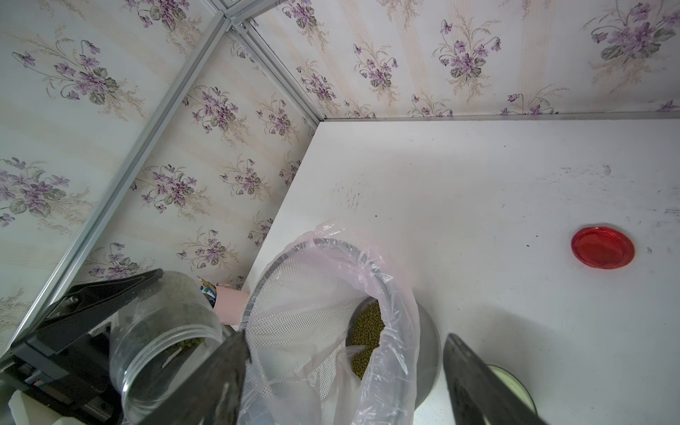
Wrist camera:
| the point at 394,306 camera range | 22.6cm |
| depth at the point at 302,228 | 71.9cm |
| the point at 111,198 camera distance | 51.3cm |
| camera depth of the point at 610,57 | 38.9cm |
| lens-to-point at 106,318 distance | 20.8cm |
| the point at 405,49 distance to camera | 53.5cm |
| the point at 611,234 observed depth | 36.3cm |
